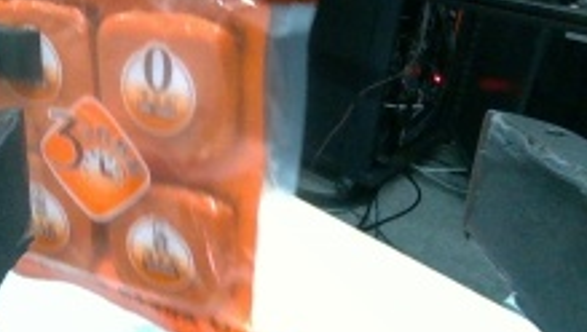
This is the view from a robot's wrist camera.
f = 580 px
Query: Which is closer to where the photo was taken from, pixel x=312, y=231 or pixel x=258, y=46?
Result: Pixel x=258, y=46
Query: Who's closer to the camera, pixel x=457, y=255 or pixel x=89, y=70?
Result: Pixel x=89, y=70
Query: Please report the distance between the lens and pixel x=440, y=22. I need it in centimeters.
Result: Roughly 204.0 cm
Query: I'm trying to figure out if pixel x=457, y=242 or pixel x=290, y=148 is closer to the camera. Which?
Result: Pixel x=290, y=148
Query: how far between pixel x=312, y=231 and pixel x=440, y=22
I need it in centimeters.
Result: Roughly 155.7 cm
